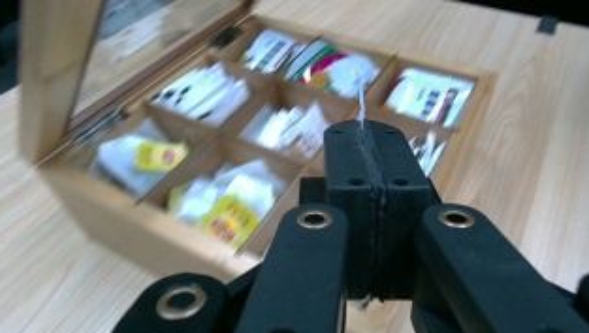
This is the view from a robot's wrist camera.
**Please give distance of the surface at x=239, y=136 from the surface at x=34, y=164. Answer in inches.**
4.9 inches

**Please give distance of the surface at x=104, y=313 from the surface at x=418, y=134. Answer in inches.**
9.2 inches

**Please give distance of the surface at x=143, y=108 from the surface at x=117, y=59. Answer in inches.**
1.7 inches

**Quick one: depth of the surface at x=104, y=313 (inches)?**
10.7 inches

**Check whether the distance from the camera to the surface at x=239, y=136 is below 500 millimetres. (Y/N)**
Y

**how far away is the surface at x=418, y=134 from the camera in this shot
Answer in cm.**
27.0 centimetres

